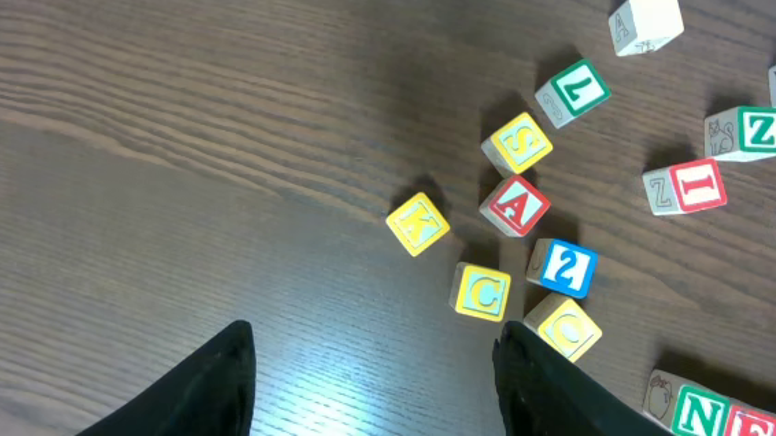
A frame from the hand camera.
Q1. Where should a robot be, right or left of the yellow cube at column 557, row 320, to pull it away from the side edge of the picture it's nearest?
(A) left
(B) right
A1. (A)

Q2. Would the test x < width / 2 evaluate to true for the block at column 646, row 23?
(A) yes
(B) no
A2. (B)

